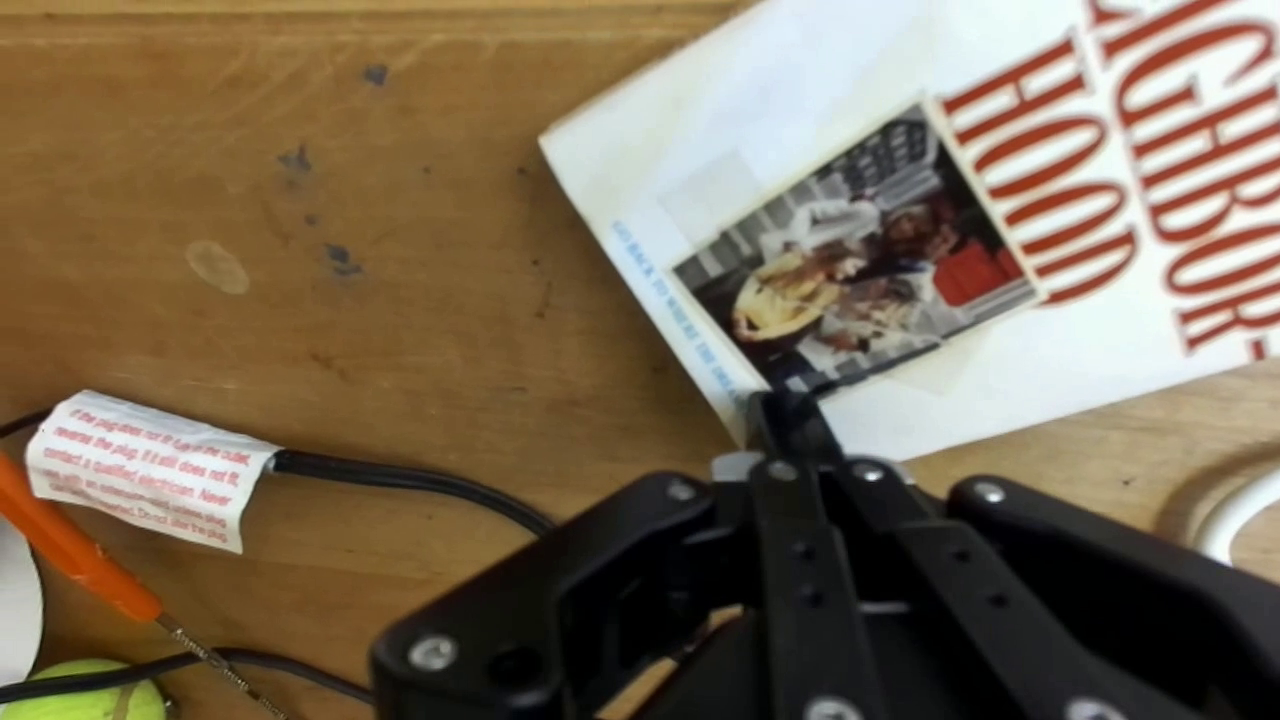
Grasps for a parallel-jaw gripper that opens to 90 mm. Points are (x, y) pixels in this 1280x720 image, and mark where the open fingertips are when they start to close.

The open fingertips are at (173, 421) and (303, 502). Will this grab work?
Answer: No

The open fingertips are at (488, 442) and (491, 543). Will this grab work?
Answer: No

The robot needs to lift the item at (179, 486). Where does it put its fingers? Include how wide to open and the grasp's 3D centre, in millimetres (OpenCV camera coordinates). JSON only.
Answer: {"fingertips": [[221, 376], [248, 531]], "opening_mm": 68, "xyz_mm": [-126, 30, 226]}

